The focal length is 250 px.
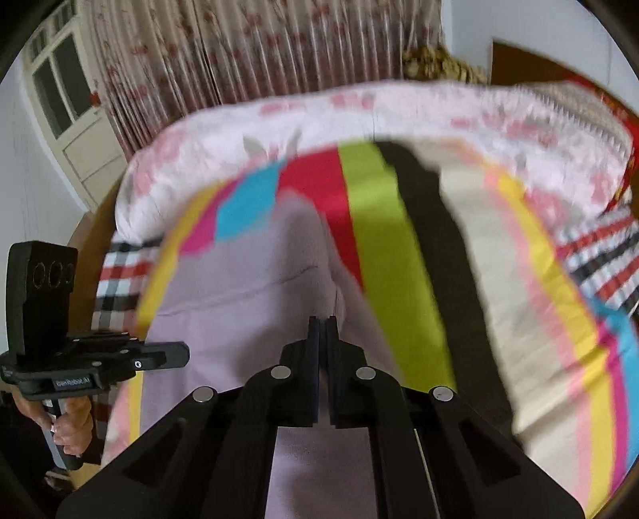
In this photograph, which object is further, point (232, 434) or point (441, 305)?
point (441, 305)

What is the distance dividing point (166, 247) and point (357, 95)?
747 mm

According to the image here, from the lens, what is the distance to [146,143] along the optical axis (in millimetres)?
1339

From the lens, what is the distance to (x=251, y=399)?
65 mm

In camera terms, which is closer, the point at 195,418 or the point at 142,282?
the point at 195,418

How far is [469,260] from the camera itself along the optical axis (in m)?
0.15

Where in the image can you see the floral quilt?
(399, 115)

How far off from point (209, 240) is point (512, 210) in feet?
0.96

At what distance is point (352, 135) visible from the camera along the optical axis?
0.43 metres

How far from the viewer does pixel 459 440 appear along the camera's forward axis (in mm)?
45

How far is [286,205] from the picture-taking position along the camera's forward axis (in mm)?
196

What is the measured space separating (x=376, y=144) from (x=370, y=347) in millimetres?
236

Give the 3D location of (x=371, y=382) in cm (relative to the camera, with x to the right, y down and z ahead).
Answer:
(1.6, 3.8, 7.2)

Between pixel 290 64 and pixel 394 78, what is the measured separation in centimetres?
74.3

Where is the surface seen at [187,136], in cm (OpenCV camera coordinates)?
(-34.2, -32.8, 50.3)

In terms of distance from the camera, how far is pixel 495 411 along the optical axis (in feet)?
0.34

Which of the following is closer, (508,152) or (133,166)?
(508,152)

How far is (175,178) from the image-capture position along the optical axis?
0.49 meters
